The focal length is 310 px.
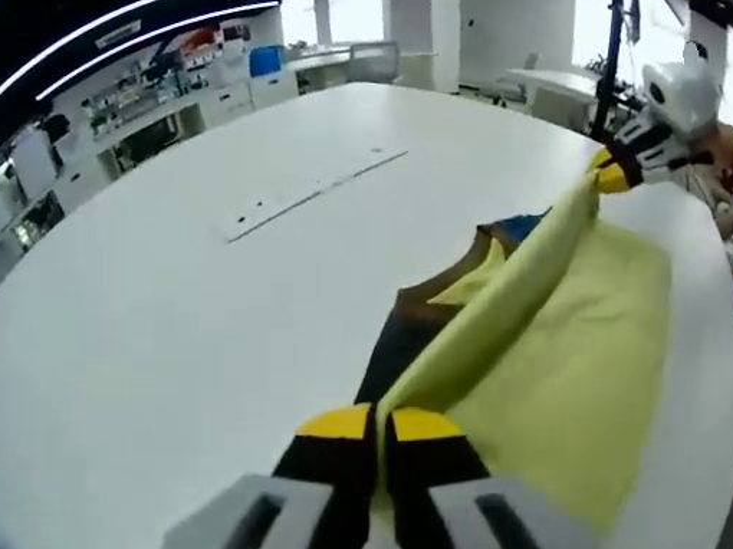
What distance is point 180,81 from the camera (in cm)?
381.8

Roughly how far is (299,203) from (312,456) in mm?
315

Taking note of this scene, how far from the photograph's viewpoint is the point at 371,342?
0.684 feet

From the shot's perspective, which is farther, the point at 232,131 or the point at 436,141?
the point at 232,131

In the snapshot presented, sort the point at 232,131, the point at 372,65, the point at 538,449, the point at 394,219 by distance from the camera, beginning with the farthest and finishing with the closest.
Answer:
1. the point at 372,65
2. the point at 232,131
3. the point at 394,219
4. the point at 538,449

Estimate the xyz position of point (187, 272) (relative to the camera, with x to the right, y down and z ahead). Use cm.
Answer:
(-18.9, -0.3, 28.1)

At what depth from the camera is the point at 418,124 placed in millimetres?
546

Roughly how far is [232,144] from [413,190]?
1.479 ft

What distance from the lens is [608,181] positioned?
22.5cm

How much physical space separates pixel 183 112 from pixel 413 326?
267.3 cm

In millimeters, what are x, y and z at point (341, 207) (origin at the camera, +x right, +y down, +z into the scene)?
(-28, -75, 335)

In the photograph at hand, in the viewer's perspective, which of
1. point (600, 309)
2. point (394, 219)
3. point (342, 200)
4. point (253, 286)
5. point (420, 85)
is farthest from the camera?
point (420, 85)

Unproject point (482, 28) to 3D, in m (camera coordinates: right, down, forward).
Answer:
(1.762, -3.869, 3.291)

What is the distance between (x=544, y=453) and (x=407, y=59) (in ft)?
13.295

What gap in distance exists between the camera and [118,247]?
0.337 metres

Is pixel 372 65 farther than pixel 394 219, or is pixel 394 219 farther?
pixel 372 65

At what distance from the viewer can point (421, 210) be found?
1.049 ft

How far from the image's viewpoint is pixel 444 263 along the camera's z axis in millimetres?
259

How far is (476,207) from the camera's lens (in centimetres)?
31.8

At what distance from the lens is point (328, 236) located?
29.9 centimetres

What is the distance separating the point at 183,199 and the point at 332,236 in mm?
294

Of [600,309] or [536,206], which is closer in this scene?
[600,309]

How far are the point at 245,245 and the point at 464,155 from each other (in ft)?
1.113
